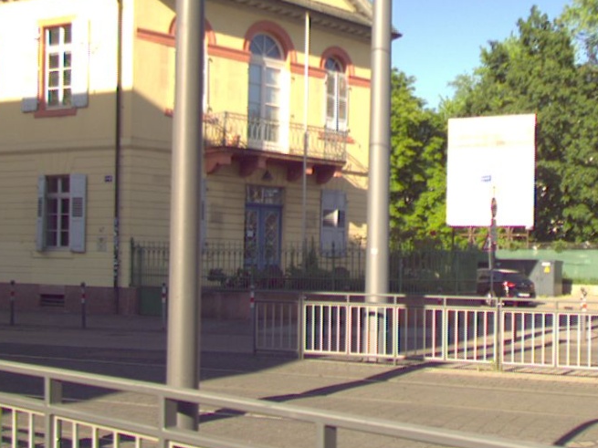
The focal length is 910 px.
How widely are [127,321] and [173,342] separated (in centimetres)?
507

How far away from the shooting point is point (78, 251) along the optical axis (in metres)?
24.2

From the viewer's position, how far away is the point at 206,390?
10.6m

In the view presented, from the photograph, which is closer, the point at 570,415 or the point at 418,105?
the point at 570,415

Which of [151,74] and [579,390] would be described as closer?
[579,390]

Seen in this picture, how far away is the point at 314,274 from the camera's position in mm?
23998

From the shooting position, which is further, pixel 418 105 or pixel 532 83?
pixel 418 105

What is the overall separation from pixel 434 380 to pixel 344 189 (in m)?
18.0

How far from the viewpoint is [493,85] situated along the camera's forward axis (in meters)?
60.3

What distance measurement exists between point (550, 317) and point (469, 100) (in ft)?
159

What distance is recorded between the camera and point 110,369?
12755 millimetres

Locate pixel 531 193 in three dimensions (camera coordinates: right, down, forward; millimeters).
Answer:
(12913, -1626, 50368)

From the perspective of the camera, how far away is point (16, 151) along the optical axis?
1013 inches

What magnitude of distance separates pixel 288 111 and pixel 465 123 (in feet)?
114

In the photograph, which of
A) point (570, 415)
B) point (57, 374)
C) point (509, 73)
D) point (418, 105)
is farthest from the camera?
point (418, 105)

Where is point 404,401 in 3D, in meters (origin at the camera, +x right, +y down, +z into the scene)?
(1.14, 1.86, 9.71)

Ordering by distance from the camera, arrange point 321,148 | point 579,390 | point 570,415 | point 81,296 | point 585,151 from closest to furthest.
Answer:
point 570,415
point 579,390
point 81,296
point 321,148
point 585,151

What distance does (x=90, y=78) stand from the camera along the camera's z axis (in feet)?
80.4

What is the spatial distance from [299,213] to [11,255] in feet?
27.6

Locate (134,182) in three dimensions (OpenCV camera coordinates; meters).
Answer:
(-4.25, -1.05, 23.75)

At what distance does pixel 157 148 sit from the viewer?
24199 millimetres

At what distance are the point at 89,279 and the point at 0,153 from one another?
4.78 meters

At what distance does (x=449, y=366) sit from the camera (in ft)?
44.6
